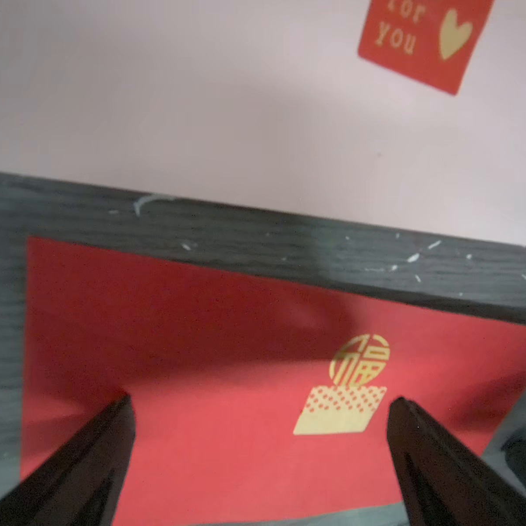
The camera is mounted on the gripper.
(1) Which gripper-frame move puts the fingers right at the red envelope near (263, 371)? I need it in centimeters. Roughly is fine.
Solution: You'd move 0cm to the right, 1cm up and 1cm forward.
